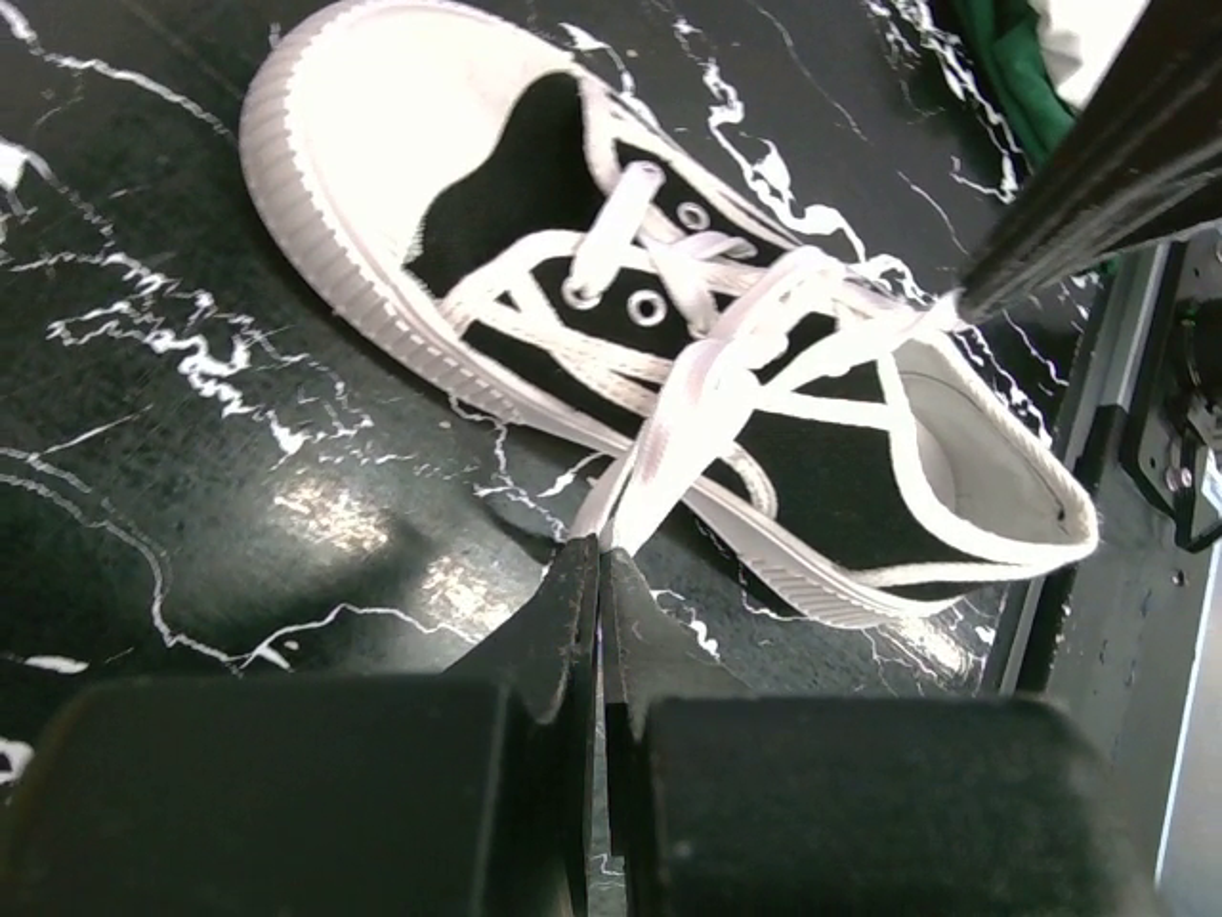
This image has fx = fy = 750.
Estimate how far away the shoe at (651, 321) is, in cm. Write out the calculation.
Real span ≈ 22.8 cm
Edge pixels: (266, 61), (1027, 576)
Apparent span = √((1027 - 266)² + (576 - 61)²) = 919 px
Distance = focal length × real span / apparent span = 750 × 22.8 / 919 = 18.6 cm
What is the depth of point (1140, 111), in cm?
12.5
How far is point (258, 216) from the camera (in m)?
0.185
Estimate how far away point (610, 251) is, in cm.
17.2
